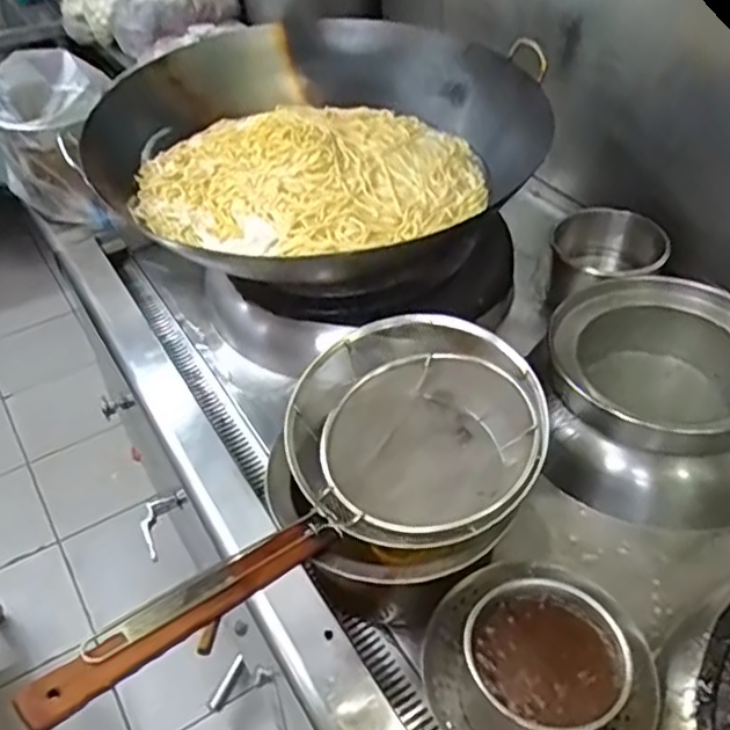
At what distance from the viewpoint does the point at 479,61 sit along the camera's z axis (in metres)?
1.24

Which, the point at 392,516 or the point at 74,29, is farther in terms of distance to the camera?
the point at 74,29

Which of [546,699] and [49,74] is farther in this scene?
[49,74]

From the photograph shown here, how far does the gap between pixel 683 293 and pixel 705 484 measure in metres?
0.28

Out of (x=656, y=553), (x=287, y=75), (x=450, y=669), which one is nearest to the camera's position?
(x=450, y=669)

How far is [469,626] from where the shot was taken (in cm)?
72.3

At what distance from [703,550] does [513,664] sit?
389mm

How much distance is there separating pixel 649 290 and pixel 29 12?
2165 mm

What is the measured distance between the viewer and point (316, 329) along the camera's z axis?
1.23 meters

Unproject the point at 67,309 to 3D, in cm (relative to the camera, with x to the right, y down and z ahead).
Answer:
(-105.5, -19.5, 261.2)

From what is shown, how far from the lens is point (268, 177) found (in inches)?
46.96

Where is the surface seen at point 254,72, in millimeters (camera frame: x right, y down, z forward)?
(-197, -521, 1309)

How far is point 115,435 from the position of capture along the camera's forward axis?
2.16 m

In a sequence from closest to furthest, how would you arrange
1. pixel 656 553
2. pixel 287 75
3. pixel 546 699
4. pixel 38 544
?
pixel 546 699 → pixel 656 553 → pixel 287 75 → pixel 38 544

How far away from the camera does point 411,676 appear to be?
0.84 meters

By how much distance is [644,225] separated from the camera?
1.29 metres

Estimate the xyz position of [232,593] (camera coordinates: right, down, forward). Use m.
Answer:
(-0.125, 0.215, 0.685)

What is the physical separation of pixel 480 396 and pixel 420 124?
677 millimetres

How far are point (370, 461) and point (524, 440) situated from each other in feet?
0.60

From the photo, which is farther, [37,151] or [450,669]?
[37,151]

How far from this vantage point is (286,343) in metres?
1.27

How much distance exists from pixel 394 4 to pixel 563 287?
976mm

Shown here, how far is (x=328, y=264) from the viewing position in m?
0.96
